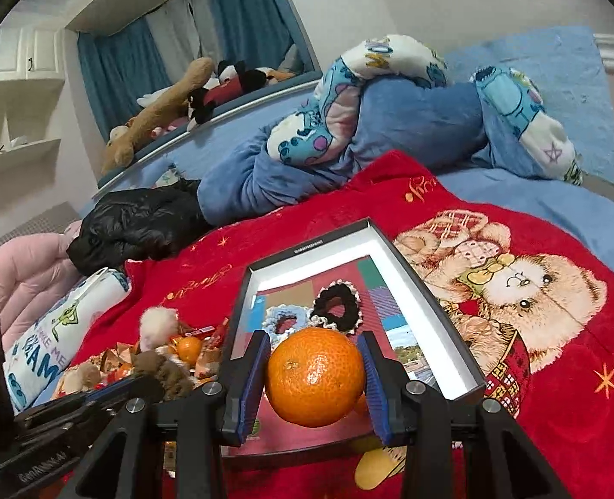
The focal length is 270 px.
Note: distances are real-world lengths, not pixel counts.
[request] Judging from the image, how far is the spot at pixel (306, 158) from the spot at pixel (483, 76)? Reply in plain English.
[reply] It comes to 55.3 centimeters.
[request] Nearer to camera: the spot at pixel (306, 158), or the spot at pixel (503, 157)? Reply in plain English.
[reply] The spot at pixel (503, 157), I think.
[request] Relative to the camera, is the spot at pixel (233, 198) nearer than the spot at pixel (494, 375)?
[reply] no
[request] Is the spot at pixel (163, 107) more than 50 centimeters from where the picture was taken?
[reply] yes
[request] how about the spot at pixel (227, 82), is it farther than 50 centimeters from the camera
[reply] yes
